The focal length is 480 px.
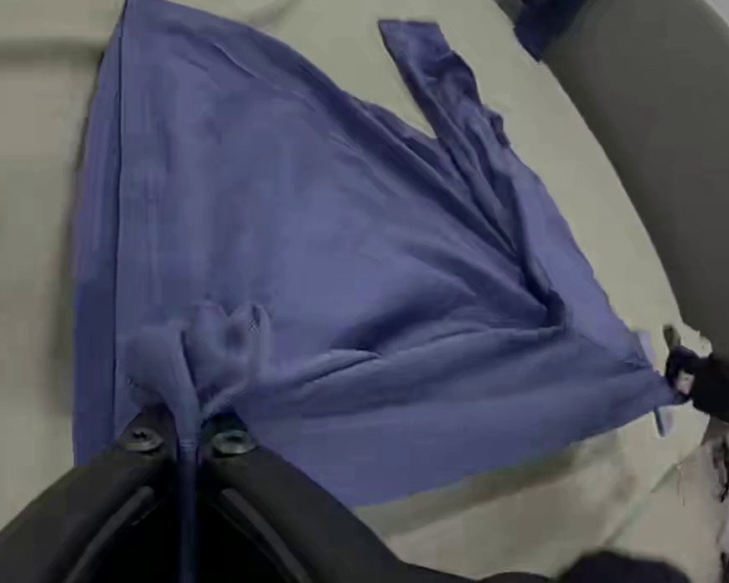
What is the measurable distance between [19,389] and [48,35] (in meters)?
0.214

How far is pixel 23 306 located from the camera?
0.159 m

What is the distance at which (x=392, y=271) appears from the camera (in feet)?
0.908

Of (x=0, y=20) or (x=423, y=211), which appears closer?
(x=0, y=20)

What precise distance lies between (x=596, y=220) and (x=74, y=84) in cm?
82.3

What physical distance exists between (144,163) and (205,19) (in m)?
0.165

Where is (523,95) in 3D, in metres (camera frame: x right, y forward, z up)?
(0.328, 0.864, 0.352)

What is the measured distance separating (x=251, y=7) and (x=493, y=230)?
0.299 m

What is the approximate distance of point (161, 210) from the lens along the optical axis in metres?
0.178

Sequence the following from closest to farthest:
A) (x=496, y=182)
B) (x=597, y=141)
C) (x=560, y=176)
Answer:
1. (x=496, y=182)
2. (x=560, y=176)
3. (x=597, y=141)

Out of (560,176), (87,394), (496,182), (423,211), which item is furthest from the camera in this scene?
(560,176)

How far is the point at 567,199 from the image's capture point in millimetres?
724

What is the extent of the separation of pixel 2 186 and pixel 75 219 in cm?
4.0

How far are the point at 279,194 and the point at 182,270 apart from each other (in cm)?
7.6

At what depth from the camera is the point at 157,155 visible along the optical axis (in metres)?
0.188

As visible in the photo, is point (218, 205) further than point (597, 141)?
No

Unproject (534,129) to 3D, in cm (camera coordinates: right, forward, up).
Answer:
(31.0, 79.0, 26.0)

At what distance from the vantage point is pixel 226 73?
253 mm

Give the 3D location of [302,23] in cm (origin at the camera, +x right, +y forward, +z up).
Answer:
(-4.8, 42.1, 26.3)

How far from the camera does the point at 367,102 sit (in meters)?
0.418

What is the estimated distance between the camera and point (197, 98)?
0.727ft

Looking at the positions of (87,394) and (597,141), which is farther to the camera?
(597,141)

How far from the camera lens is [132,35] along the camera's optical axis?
0.237 meters
